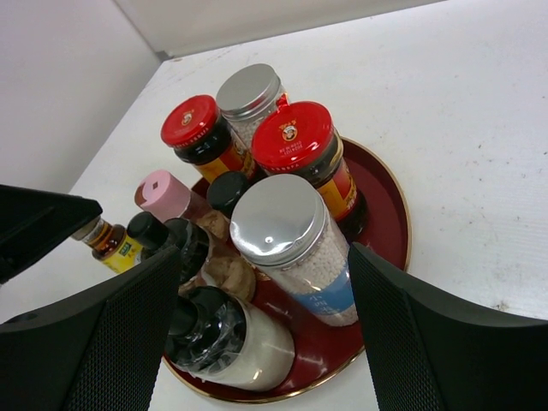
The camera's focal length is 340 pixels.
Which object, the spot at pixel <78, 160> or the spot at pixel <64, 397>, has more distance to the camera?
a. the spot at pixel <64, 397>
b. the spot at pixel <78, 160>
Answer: b.
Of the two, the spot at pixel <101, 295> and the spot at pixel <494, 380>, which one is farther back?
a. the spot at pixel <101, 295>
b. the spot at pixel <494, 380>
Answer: a.
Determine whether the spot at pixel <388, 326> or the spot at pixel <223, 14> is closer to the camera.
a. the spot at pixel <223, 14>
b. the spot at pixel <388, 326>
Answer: b.
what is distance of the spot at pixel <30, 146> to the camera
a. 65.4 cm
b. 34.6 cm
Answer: a.
